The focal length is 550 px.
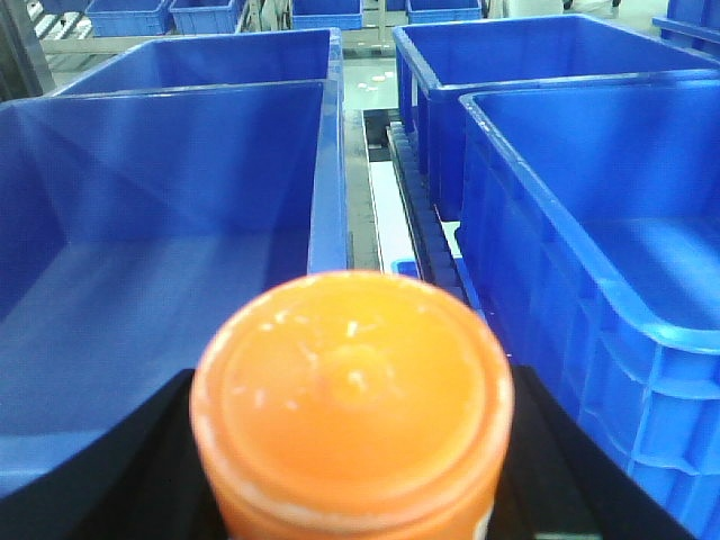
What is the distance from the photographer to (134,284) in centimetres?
56.4

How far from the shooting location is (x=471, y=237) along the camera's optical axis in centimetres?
54.0

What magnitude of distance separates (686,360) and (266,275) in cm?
39.9

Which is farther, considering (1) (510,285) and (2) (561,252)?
(1) (510,285)

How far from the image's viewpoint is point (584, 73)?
892 millimetres

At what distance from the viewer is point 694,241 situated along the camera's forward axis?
1.943 ft

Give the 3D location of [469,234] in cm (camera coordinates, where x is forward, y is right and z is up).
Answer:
(55.0, 12.1, 1.0)

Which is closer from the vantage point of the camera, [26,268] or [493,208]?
[493,208]

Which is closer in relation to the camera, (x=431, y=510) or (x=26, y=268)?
(x=431, y=510)

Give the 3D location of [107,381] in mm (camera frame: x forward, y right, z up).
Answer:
(449, -192, -110)

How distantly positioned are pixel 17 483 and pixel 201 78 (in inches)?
30.85

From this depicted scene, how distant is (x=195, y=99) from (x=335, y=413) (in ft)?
1.79

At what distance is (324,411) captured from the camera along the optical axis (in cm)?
7.9

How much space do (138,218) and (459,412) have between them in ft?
2.00

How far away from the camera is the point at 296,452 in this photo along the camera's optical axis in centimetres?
7.5

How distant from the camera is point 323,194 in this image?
1.051 ft

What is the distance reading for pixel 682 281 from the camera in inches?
21.35

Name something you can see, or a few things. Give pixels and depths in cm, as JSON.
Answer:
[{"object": "orange-topped cylinder", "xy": [351, 384], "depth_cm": 8.2}]
